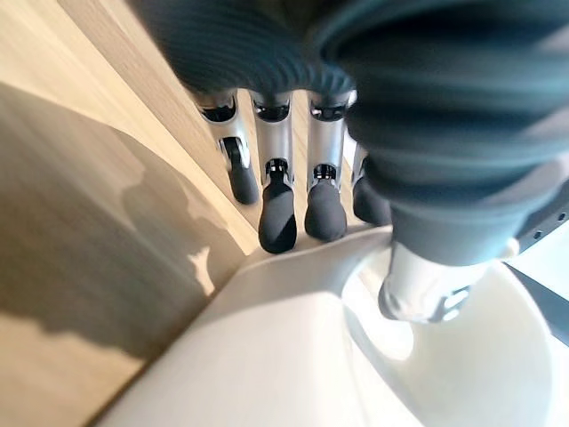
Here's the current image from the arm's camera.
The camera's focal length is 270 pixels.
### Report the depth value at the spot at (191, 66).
67 millimetres

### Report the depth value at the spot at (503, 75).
34 millimetres

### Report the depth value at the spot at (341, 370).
65 millimetres

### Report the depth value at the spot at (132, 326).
63 millimetres

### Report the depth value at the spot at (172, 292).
77 millimetres

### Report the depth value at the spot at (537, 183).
45 millimetres

